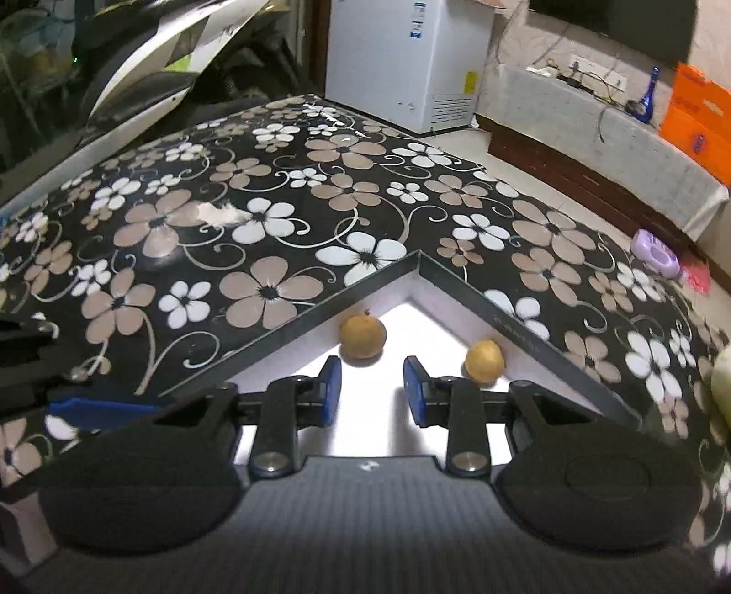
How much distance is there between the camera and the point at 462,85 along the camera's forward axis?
164.5 centimetres

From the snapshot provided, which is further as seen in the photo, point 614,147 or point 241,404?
point 614,147

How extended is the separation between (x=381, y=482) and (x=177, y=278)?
0.237 metres

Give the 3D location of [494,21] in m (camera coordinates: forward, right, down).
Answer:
(1.504, 0.744, -1.567)

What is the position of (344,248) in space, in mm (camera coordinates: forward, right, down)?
(273, -22, -26)

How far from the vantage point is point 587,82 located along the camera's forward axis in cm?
133.2

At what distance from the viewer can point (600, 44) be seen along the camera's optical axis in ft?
3.809

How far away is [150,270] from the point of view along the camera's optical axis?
0.766 feet

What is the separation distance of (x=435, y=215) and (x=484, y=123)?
1.973 meters

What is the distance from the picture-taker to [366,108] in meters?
1.822

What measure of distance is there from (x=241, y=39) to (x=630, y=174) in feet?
5.314

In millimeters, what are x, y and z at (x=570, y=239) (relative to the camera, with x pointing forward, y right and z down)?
(324, 217, -46)

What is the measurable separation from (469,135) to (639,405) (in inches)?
77.83

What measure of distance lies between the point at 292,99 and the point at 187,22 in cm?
53.1

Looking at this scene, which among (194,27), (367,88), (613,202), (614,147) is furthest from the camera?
(367,88)

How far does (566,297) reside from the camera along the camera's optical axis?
257 mm

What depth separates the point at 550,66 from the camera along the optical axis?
1.442 meters

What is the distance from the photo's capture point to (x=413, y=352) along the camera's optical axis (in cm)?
20.4

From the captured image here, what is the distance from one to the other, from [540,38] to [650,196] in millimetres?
1096

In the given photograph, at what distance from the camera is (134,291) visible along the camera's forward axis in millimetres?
216

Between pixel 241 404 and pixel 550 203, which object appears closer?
pixel 241 404

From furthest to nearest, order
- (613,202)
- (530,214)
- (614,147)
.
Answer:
(613,202)
(614,147)
(530,214)
